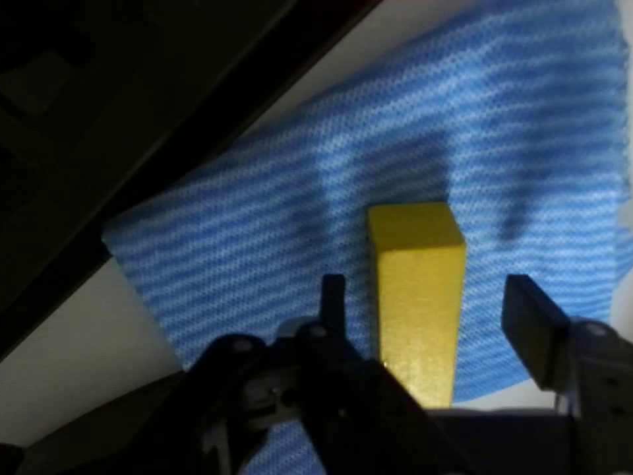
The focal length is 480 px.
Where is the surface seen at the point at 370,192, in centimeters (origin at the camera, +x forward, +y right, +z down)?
(15.6, 1.8, -1.5)

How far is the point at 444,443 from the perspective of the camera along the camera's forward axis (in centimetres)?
7.5

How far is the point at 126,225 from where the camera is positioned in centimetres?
15.9

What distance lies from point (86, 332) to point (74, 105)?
4.54 inches

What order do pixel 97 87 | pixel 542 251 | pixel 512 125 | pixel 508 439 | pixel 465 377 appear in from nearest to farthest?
pixel 508 439 < pixel 97 87 < pixel 512 125 < pixel 542 251 < pixel 465 377

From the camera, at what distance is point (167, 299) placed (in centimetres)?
17.5

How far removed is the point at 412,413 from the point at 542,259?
109 mm

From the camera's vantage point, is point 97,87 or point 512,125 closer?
point 97,87

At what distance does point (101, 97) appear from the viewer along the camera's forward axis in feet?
0.380

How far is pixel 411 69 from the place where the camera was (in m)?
0.129

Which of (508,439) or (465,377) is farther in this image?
(465,377)

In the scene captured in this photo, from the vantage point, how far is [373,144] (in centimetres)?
14.3

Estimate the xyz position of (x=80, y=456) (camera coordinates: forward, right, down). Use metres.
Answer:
(0.210, -0.100, 0.093)

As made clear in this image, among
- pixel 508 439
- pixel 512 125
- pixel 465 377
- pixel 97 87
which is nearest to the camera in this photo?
pixel 508 439

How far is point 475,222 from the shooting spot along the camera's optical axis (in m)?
0.162

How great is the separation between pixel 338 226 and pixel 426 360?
54 mm

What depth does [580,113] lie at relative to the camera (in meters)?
0.130

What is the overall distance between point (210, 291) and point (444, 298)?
0.082 metres

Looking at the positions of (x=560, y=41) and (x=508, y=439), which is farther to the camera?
(x=560, y=41)

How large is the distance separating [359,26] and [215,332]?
11.7 centimetres

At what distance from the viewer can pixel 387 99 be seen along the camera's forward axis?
0.441ft

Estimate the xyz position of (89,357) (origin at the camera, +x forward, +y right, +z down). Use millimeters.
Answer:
(209, -96, 51)

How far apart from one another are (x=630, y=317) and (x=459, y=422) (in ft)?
0.490
